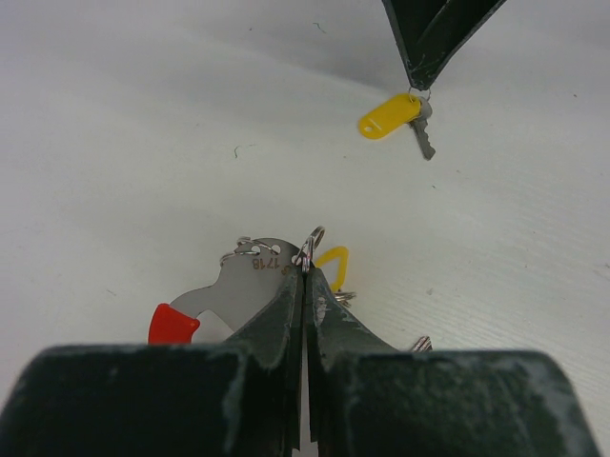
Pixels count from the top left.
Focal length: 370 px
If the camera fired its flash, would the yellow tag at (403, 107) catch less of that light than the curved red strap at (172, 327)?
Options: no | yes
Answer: yes
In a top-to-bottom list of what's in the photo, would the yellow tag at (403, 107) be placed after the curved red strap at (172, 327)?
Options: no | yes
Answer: no
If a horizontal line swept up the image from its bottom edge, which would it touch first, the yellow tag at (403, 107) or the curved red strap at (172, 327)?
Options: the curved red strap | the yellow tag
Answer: the curved red strap
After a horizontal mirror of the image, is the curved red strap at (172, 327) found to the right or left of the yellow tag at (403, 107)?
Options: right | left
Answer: right
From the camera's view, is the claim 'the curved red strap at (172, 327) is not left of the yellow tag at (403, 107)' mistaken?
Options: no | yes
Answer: yes
